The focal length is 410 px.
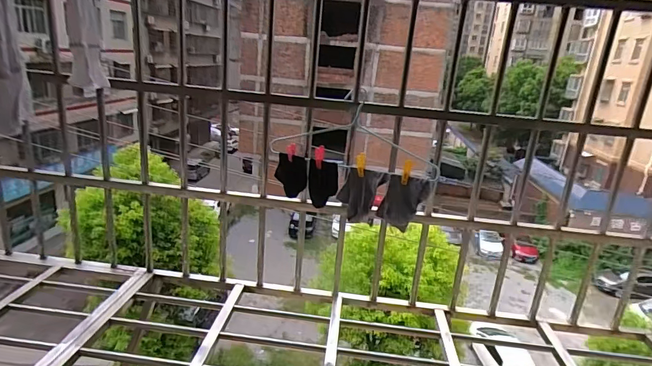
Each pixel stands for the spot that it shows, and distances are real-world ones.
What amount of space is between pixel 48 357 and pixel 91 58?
1.973 ft

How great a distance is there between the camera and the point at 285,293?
44.64 inches

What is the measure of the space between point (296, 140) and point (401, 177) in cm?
28.0

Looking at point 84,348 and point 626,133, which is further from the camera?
point 626,133

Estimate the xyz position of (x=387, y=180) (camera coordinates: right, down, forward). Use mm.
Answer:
(139, -7, 912)

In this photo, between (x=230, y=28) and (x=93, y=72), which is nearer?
(x=93, y=72)

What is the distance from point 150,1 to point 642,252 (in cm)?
136.0

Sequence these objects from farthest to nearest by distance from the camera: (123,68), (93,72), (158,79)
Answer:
(158,79), (123,68), (93,72)

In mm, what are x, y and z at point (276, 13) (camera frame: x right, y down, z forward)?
(-132, -449, 1070)

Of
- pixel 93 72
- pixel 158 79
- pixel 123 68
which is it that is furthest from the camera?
pixel 158 79

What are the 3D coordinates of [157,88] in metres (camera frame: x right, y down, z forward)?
(-0.459, -0.257, 1.106)

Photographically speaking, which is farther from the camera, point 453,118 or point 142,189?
point 142,189

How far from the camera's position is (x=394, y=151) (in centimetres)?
100.0

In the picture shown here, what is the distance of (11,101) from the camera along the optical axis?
55.0cm

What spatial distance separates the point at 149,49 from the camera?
103.8 centimetres

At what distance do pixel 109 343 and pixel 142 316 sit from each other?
0.118 meters

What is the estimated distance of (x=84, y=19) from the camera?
80.1 cm

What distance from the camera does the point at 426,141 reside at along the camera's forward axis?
1140 mm

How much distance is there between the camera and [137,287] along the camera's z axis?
1.063m

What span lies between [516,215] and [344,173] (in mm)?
456

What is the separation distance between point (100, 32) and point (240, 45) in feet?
1.054

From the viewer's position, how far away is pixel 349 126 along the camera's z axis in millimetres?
1008

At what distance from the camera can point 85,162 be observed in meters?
1.672
